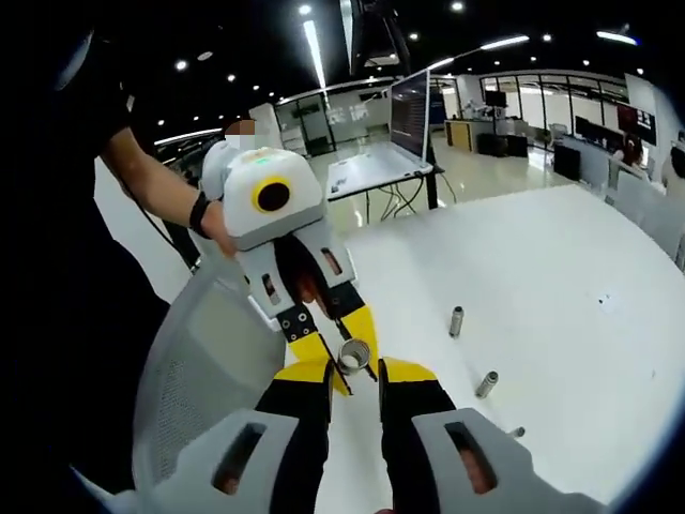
- direct distance the surface at [524, 124]–the surface at [323, 298]: 562.7 centimetres
- the surface at [454, 82] depth: 389.3 centimetres
- distance camera to the surface at [383, 244]: 53.8 centimetres
- the surface at [285, 171] z-depth: 13.2 centimetres
- distance from camera to the surface at [524, 124]: 312.8 centimetres
- closer to camera (the surface at [293, 227] vs the surface at [238, 282]): The surface at [293, 227]
